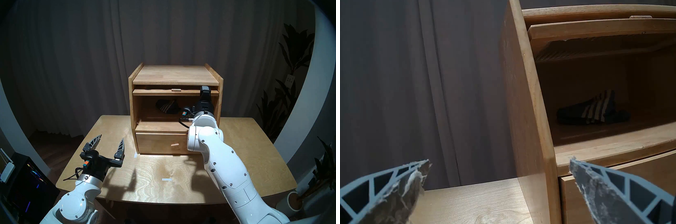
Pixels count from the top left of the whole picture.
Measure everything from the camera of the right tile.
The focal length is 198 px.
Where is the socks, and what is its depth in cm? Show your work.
Position in the image: (592, 112)
Edges: (556, 111), (615, 106)
Span in pixels = √((615 - 556)² + (111 - 106)²) = 59 px
Physical span ≈ 11.9 cm
Distance from the camera = focal length × physical span / span in pixels = 198 × 11.9 / 59 = 39.9 cm
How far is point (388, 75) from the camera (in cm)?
100.3
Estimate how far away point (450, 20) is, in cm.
105.3
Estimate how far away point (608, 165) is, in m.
0.222
